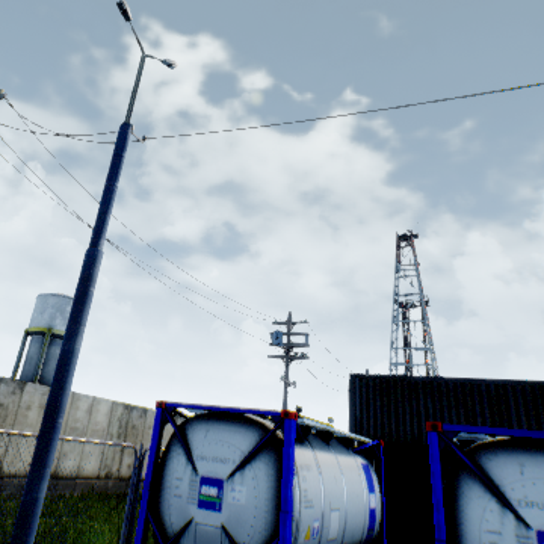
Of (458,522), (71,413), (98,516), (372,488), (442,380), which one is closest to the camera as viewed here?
(458,522)

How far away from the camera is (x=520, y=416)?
20677mm

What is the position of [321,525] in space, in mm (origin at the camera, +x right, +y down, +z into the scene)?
(812, 4601, 10048)

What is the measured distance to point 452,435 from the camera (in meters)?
8.09

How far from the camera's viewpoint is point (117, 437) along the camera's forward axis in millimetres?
21605

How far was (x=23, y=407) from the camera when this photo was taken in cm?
1720

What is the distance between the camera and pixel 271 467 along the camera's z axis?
9.10 meters

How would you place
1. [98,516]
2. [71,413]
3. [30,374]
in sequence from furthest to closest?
[30,374] → [71,413] → [98,516]

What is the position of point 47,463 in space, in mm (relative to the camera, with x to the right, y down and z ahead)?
(-3245, 2675, 7107)

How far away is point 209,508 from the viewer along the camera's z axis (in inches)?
359

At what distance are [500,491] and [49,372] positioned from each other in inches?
1537

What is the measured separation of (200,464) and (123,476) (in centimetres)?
1444

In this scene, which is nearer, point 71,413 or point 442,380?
point 71,413

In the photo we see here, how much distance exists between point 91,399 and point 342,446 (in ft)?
38.4

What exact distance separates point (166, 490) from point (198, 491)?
774mm

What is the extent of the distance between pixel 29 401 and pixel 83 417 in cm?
290

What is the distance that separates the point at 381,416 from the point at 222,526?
582 inches

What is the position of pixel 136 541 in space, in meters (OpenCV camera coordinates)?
(-2.54, 4.80, 9.45)

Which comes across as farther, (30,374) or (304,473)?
(30,374)

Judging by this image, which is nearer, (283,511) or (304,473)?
(283,511)

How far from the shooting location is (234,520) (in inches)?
351

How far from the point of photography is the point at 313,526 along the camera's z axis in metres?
9.69

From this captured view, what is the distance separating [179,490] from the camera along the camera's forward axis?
948cm
